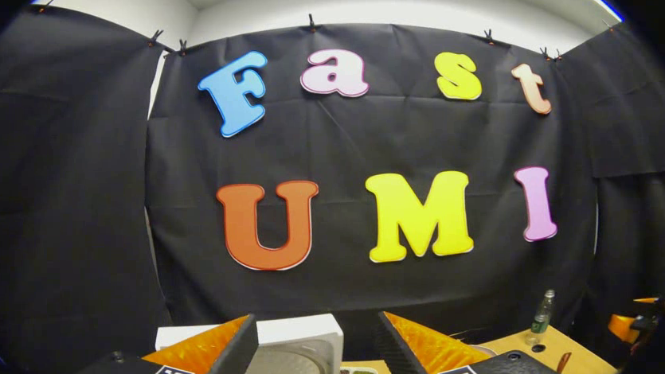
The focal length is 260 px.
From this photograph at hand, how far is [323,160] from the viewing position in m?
0.736

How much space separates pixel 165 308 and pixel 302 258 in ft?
1.655

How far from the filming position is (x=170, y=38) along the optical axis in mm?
758

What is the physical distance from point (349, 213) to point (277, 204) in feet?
0.679

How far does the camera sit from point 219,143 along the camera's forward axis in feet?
2.429

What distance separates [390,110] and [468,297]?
705mm

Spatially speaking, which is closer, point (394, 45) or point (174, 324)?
point (174, 324)

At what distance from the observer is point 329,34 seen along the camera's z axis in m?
0.803

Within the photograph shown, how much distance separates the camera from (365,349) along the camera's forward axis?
0.614 metres

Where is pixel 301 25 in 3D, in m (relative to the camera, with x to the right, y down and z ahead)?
(-0.120, -0.763, 0.840)

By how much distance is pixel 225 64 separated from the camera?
0.779m

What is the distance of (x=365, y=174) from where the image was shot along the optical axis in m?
0.723

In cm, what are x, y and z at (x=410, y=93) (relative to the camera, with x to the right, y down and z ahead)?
(25.4, -35.0, 75.2)

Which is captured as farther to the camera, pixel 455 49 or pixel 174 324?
pixel 455 49

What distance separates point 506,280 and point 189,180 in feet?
3.558

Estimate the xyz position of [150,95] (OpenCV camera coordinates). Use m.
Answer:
(-0.651, -0.399, 0.693)

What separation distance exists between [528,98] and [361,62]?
2.013ft

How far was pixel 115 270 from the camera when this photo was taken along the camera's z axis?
1.550ft

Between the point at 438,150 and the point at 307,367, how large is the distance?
2.327ft

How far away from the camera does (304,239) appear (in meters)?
0.696
